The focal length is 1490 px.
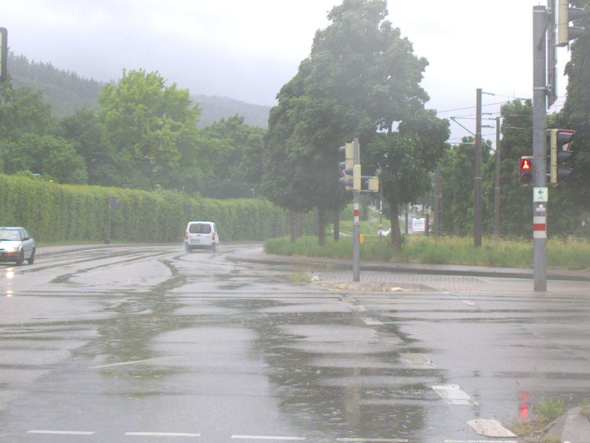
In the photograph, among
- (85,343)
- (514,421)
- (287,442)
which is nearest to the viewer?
(287,442)

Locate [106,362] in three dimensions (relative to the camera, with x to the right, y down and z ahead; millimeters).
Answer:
(-1931, 1433, 15231)

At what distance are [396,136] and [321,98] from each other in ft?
9.75

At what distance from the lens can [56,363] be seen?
1533 cm

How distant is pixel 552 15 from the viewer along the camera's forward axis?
104 feet

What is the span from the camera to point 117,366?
586 inches

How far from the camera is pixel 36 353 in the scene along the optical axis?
1601cm

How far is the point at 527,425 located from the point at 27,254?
42891mm

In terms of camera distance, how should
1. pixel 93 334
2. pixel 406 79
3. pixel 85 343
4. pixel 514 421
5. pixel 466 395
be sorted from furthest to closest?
pixel 406 79 > pixel 93 334 > pixel 85 343 > pixel 466 395 > pixel 514 421

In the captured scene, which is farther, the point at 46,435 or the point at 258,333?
the point at 258,333

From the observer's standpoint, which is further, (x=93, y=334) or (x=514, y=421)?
(x=93, y=334)

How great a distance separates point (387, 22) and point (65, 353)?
38.4 metres

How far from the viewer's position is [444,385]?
13.4 metres

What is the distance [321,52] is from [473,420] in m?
54.7

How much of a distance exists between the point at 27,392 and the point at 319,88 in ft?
139

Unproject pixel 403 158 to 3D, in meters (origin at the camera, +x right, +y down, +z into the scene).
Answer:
(3.82, -2.20, 52.92)

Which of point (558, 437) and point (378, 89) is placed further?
point (378, 89)

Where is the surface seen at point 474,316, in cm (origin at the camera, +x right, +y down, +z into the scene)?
(272, 143, 2269)

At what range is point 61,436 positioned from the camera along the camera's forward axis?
1020cm

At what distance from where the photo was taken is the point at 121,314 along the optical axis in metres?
22.6

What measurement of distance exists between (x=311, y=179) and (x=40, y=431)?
53219 mm

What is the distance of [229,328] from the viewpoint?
20.0 m

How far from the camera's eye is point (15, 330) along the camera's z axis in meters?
19.5
